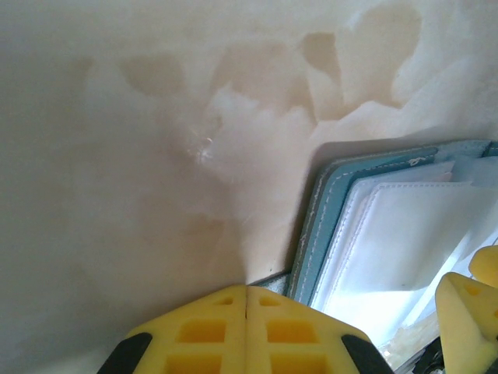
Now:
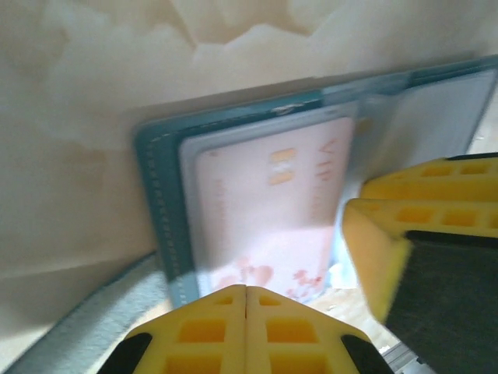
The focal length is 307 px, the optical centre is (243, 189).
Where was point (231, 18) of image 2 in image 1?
[348, 97]
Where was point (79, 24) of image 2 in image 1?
[235, 110]
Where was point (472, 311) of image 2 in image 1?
out of view
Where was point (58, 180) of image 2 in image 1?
[182, 247]
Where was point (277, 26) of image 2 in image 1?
[380, 102]
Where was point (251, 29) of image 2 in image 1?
[361, 105]
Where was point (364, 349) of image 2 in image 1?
on the gripper
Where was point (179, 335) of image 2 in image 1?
on the gripper
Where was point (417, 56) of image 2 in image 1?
[474, 118]
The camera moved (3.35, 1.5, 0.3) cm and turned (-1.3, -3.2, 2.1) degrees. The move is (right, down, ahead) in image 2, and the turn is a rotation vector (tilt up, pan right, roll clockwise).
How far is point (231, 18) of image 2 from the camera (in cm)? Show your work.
Same point in image 1: (348, 97)
Lens distortion: small
Corrected for the turn = (348, 97) rotated by (1.3, 3.2, -2.1) degrees = (365, 83)
Parallax in x = 365 - 231 = 134 px
Pixels from centre = 365 - 243 = 122 px
Depth = (focal length * move right - pixels from centre * move ahead) / parallax = (307 * 3.35 - 122 * 0.3) / 134 = (1028.45 - 36.6) / 134 = 991.85 / 134 = 7.4 cm
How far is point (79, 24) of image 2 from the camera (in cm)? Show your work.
Same point in image 1: (235, 110)
Lens distortion: small
Corrected for the turn = (235, 110) rotated by (1.3, 3.2, -2.1) degrees = (249, 103)
Parallax in x = 249 - 79 = 170 px
Pixels from centre = 249 - 243 = 6 px
Depth = (focal length * move right - pixels from centre * move ahead) / parallax = (307 * 3.35 - 6 * 0.3) / 170 = (1028.45 - 1.8) / 170 = 1026.65 / 170 = 6.0 cm
